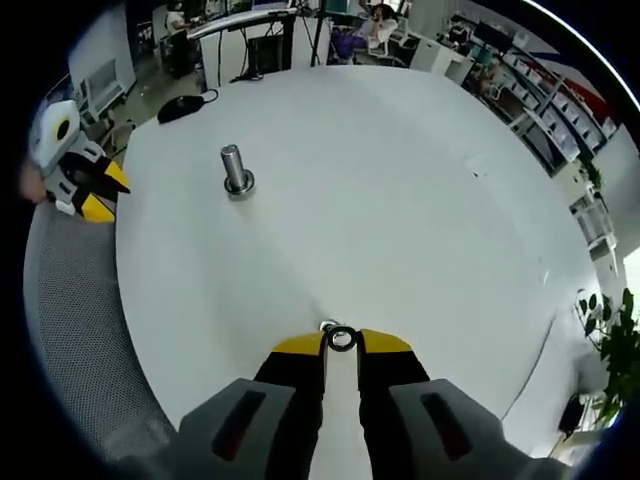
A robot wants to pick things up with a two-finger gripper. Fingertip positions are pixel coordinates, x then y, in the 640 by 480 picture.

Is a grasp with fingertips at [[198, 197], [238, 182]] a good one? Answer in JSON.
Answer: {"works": false, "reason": "slips"}

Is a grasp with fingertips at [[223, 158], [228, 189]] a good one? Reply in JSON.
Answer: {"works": true}

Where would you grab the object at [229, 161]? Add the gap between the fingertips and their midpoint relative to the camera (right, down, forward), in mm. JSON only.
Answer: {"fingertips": [[218, 177], [253, 164]], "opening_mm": 41, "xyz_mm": [-104, -74, 203]}

